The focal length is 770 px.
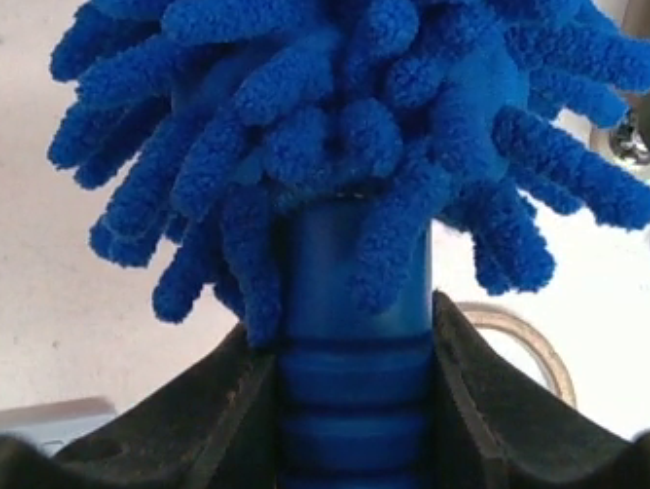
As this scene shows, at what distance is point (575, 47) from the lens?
105 millimetres

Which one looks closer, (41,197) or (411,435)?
(411,435)

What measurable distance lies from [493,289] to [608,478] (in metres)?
0.070

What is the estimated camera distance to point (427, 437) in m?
0.114

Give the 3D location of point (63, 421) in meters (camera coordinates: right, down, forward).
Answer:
(-0.106, 0.072, 0.319)

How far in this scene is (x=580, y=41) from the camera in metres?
0.105

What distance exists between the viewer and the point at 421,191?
104 mm

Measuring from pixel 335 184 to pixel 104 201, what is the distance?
0.837 ft

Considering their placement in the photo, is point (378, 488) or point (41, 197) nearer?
point (378, 488)

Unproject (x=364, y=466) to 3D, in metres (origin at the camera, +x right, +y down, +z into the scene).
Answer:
(0.006, 0.032, 0.110)

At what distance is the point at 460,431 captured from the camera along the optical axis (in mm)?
87

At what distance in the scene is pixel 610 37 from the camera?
105mm

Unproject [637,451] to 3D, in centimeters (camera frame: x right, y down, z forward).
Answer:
(1.6, 1.1, 4.0)

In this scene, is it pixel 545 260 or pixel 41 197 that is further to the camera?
pixel 41 197

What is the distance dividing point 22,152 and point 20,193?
0.018 m

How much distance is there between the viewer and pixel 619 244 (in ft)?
1.167

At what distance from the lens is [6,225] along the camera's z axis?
33.7 cm

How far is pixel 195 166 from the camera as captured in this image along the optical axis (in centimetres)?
10.6

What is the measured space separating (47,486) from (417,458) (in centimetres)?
7.9

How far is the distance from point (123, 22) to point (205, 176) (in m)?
0.032

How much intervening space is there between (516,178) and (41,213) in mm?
272
